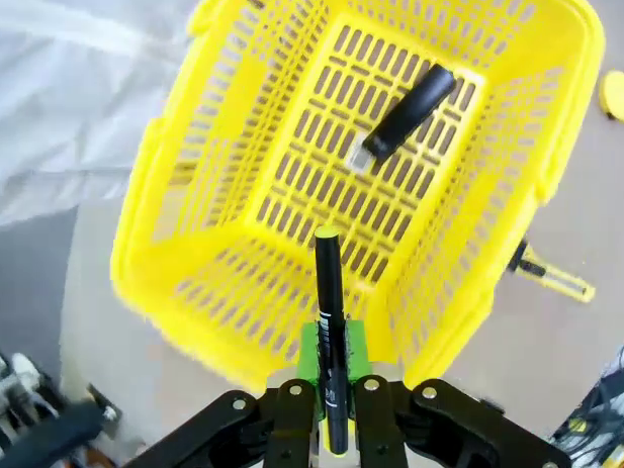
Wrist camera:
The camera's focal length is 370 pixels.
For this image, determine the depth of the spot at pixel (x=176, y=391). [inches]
21.0 in
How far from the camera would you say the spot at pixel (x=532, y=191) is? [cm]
19.7 cm
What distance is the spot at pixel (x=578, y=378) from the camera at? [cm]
38.7 cm
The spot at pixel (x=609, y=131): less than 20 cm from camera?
No
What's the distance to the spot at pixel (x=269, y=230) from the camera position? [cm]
43.1 cm
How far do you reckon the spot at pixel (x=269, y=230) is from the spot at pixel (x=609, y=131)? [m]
0.437 m
